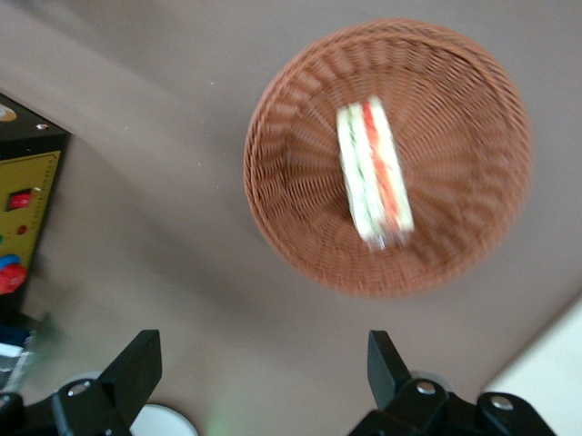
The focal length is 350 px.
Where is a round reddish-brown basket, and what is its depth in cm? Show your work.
Location: (453, 104)
Endpoints: (245, 157), (530, 157)
Apparent span = 530 - 245 = 285 px
Actual span: about 28.9 cm
Distance = focal length * actual span / apparent span = 350 * 28.9 / 285 = 35.5 cm
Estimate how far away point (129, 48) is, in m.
0.416
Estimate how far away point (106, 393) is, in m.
0.111
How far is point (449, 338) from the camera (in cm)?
48.5
